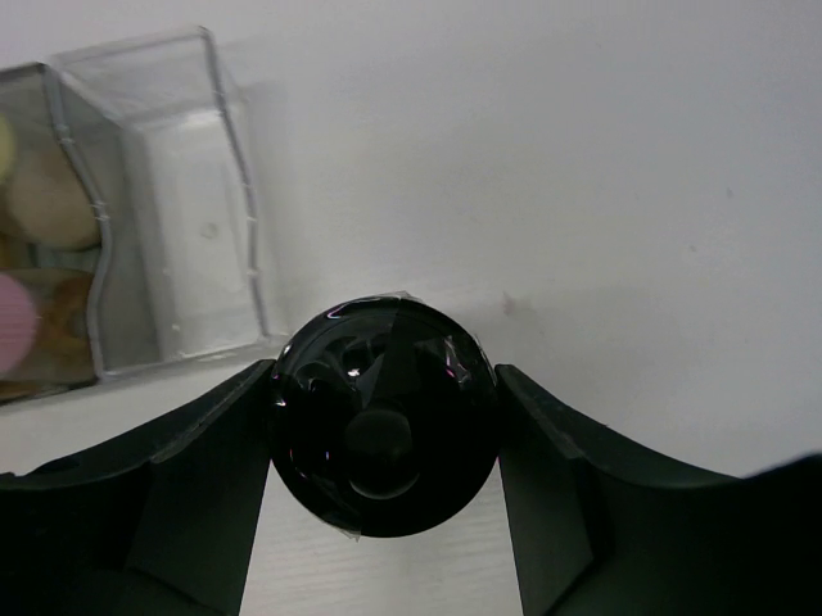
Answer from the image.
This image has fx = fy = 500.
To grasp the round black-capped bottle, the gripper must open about 6 centimetres.
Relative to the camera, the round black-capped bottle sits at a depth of 12 centimetres.
